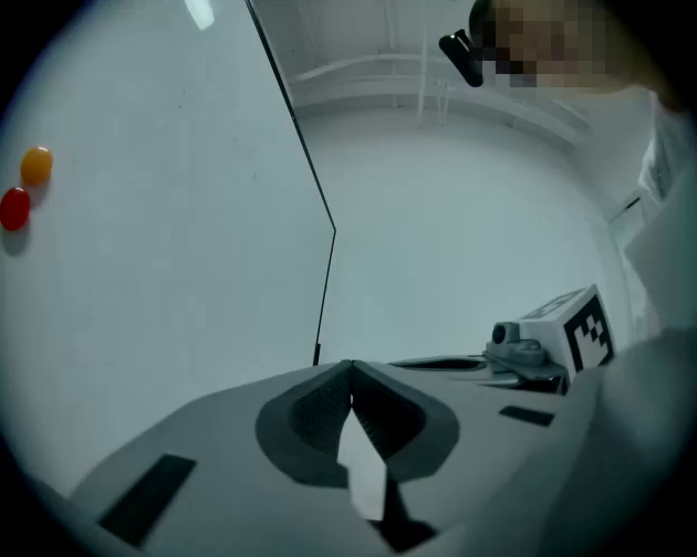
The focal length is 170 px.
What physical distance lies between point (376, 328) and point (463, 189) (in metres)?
1.069

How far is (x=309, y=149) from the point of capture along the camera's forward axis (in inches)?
46.35

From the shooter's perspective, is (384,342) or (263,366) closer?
(263,366)

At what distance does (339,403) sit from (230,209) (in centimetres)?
27.7

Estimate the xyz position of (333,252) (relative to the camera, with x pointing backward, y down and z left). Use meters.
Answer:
(-0.848, -0.134, 0.077)

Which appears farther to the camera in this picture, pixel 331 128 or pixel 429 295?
pixel 331 128

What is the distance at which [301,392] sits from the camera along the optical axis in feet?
0.211

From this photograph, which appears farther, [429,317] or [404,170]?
[404,170]

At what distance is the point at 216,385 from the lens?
18.9 cm

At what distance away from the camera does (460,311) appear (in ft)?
2.335

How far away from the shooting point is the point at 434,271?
78.0 cm

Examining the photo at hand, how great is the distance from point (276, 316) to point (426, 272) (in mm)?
703

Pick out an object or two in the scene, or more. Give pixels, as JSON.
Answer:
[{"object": "orange magnet", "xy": [37, 164]}]

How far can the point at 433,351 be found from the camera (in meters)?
0.673

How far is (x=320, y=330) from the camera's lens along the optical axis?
2.403ft

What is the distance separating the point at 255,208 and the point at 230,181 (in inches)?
2.67

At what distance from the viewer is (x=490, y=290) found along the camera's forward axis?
2.353 ft

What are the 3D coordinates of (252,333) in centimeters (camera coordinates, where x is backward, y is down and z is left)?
(-28.5, 10.5, 18.2)
